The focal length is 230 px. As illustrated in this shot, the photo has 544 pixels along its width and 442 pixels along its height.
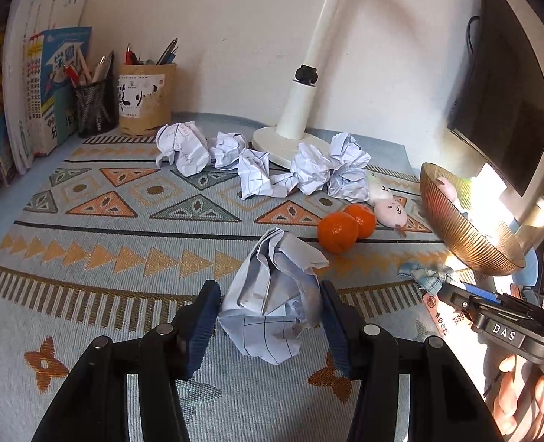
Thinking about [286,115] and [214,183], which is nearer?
[214,183]

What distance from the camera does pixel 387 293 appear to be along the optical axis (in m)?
0.188

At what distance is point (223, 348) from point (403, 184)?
447 mm

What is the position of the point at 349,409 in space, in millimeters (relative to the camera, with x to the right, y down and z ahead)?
(52, 122, 105)

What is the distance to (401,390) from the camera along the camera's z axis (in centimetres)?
11.7

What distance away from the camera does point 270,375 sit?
4.60 inches

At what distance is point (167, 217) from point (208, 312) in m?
0.132

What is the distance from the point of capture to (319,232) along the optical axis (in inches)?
7.99

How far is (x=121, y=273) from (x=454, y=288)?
11.09 inches

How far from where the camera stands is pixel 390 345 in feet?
0.208

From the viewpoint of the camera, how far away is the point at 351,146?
29.8cm

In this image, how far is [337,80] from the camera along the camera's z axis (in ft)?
1.254

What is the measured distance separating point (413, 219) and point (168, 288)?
345mm

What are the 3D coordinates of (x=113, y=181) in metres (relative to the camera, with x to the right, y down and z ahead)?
(-0.183, -0.047, 0.215)

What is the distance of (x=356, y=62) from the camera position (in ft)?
1.164

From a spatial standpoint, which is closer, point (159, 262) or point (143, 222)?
point (159, 262)

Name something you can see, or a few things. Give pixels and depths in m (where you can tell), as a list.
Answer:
- white desk lamp (299, 101): 0.329 m
- bowl (466, 231)
- crumpled paper ball (275, 294): 0.102 m
- dark monitor (503, 101)

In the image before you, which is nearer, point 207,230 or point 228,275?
point 228,275
